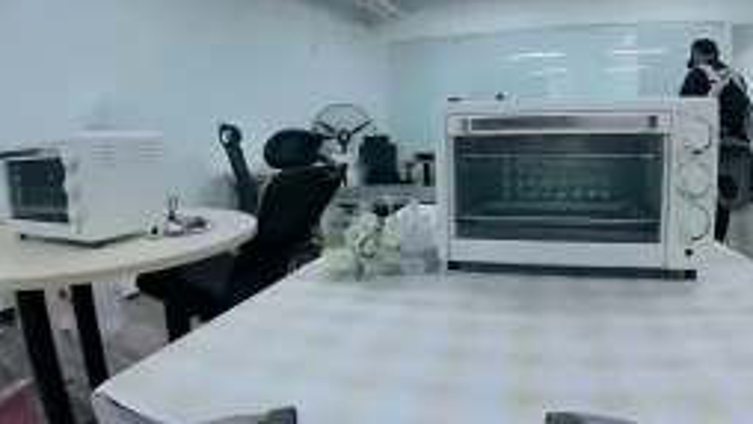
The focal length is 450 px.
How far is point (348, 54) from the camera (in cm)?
585.5
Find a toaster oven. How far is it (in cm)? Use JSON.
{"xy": [573, 185], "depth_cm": 69.9}
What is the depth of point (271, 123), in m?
4.683
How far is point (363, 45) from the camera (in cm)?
617.7
